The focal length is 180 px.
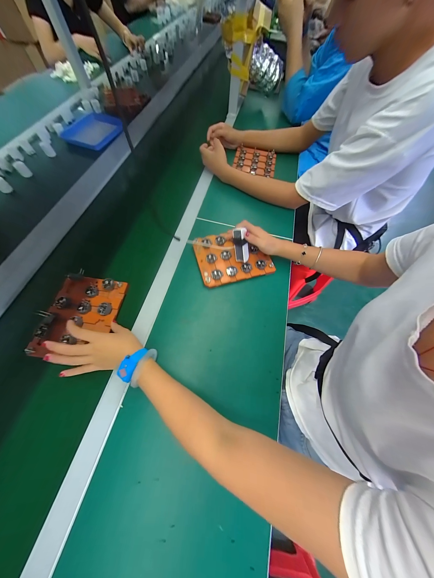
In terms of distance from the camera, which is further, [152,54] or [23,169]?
[152,54]

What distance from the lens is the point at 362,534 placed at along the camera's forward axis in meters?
0.127

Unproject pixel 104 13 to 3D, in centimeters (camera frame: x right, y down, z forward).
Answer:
(-63.3, -154.8, 102.9)

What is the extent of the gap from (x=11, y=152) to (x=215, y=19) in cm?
213.6

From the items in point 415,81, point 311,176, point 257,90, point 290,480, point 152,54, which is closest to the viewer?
point 290,480

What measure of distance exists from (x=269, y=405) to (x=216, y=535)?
0.195m

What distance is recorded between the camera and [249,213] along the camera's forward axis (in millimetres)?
608

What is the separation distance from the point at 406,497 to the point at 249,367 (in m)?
0.269

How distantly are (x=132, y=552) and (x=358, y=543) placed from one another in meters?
0.335

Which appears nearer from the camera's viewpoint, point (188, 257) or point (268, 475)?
point (268, 475)

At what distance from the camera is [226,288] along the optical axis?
0.465m

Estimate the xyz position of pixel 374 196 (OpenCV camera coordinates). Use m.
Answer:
(0.439, -0.258, 0.509)

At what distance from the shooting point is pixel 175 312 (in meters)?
0.423

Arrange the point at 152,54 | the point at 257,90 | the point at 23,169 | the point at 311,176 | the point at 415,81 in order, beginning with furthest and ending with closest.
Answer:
the point at 152,54
the point at 257,90
the point at 23,169
the point at 311,176
the point at 415,81

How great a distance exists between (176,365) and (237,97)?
1.154 m

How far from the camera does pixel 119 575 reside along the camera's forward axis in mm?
257

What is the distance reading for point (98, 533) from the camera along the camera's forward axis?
0.892 feet

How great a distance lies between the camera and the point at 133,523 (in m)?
0.279

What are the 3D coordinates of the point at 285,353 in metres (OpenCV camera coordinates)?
(0.191, 0.179, 0.507)

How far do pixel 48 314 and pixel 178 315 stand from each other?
27.2cm

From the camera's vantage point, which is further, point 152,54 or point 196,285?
point 152,54

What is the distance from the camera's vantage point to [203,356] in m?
0.384

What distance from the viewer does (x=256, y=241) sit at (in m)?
0.429
